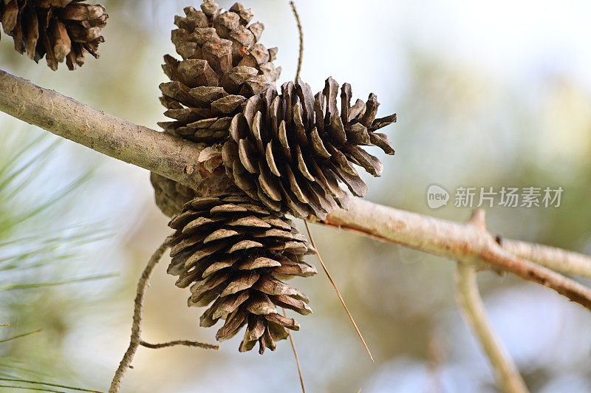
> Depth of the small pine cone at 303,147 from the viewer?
around 24.5 cm
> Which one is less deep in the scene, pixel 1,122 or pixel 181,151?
pixel 181,151
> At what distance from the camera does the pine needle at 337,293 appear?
around 25.4 cm
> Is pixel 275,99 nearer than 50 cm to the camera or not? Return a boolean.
true
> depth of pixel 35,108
around 22.7 cm
